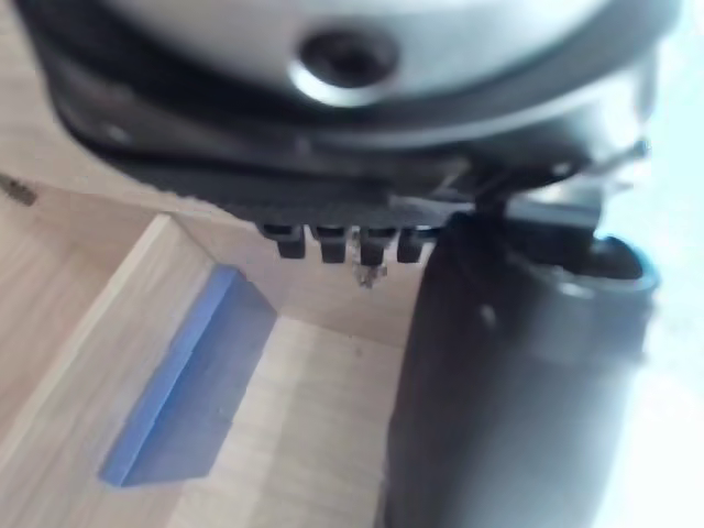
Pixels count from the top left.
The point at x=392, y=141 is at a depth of 5 centimeters.
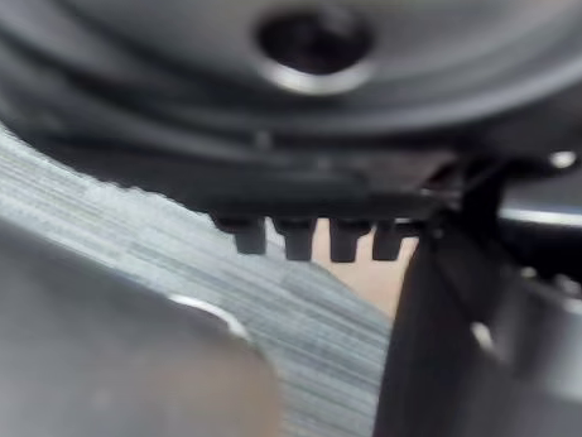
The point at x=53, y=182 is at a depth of 59 centimeters.
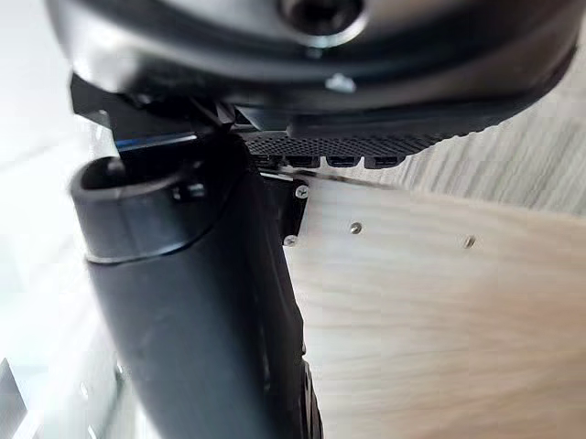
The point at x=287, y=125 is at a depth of 6 centimeters.
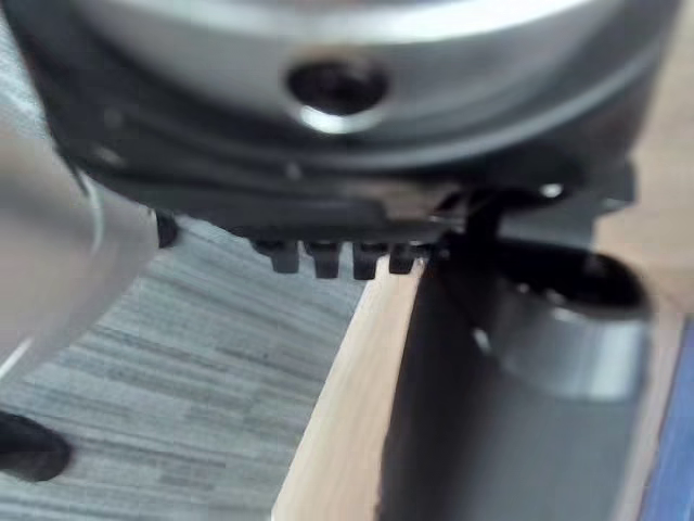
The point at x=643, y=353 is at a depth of 4 centimeters.
